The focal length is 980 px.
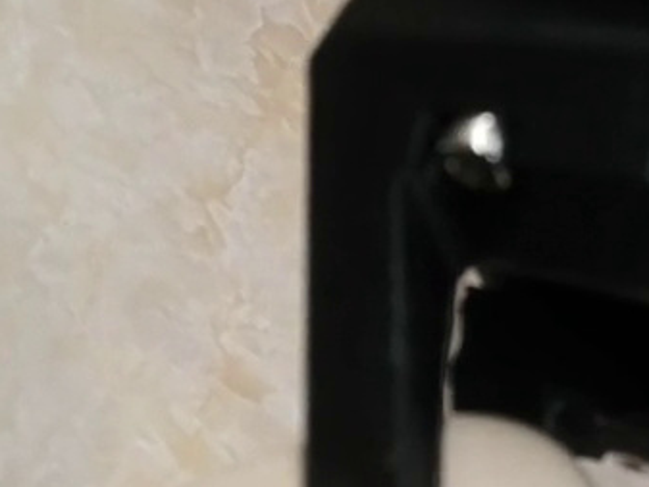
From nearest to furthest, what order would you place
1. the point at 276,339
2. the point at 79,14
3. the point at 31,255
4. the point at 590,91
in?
the point at 590,91 < the point at 31,255 < the point at 276,339 < the point at 79,14

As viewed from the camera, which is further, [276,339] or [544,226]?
[276,339]

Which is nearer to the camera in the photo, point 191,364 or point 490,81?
point 490,81

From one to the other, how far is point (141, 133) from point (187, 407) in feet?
0.396

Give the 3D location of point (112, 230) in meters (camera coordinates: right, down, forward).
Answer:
(-0.076, -0.005, 0.353)

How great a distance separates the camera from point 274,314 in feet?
1.203

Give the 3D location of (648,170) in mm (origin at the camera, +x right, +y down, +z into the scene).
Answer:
(24, -6, 72)

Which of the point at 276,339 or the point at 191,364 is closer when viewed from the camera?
the point at 191,364

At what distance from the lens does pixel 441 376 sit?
0.084 metres

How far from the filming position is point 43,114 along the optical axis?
1.213 ft

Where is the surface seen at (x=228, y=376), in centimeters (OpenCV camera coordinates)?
(-3.3, 4.6, 33.9)

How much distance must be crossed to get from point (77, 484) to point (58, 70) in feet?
0.578

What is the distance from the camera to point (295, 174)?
421 mm

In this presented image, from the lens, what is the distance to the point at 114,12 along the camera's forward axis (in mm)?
427

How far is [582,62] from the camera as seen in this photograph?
7.6 cm

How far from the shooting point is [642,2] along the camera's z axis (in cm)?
7.7

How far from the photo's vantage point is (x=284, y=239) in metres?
0.393

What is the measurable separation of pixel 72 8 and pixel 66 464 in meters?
0.210

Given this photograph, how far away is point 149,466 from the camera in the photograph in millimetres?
303

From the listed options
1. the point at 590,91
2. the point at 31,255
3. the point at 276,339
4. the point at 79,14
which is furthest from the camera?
the point at 79,14

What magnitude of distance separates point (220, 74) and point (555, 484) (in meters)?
0.368

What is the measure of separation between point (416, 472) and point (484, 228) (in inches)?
0.89

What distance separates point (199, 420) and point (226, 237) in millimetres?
83
